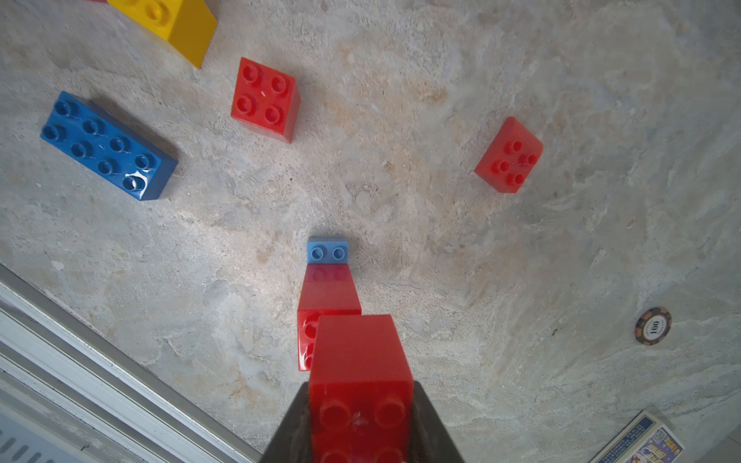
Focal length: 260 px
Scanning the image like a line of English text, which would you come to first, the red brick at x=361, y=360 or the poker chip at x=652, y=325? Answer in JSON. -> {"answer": "the red brick"}
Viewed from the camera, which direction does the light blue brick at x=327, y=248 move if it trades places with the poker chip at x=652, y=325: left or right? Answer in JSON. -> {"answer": "right"}
